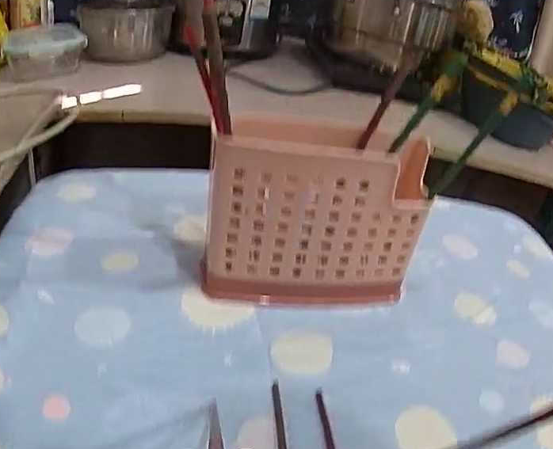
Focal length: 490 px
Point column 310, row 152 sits 13.6 inches from the camera.
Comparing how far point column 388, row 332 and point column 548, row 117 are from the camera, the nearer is point column 388, row 332.
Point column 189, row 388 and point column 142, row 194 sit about 10.9 inches from each other.
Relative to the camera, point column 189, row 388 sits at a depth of 12.9 inches.
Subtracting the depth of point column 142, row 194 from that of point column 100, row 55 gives 12.3 inches.
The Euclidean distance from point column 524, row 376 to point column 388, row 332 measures 5.5 inches.
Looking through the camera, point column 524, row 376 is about 15.5 inches away.
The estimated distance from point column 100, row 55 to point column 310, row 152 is 26.7 inches.
